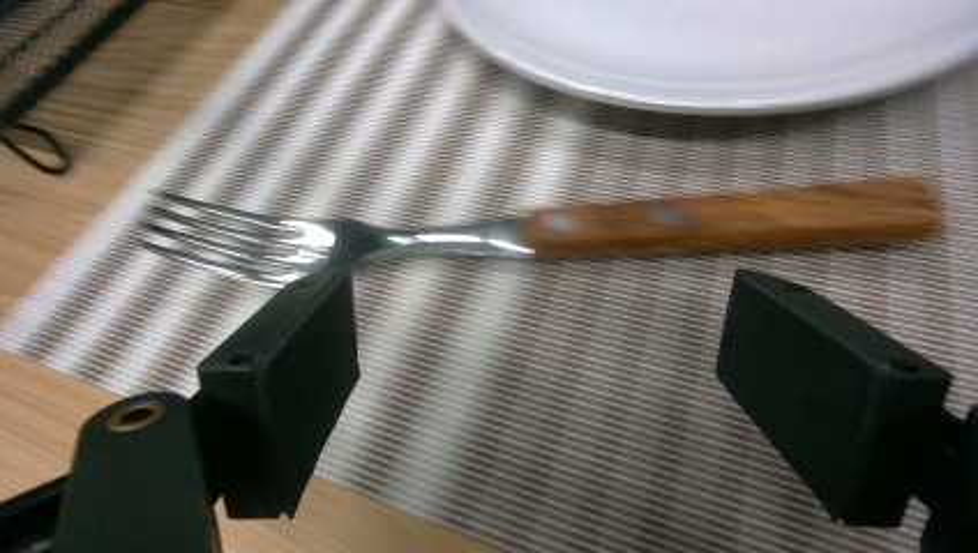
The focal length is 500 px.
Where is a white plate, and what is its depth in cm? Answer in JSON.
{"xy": [683, 56], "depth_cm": 16.3}
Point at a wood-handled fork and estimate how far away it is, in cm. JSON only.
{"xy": [266, 250], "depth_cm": 15.2}
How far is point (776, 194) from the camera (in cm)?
12.7
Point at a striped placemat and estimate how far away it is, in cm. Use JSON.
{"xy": [545, 427], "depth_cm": 11.3}
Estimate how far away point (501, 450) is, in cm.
11.2
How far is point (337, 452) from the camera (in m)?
0.117
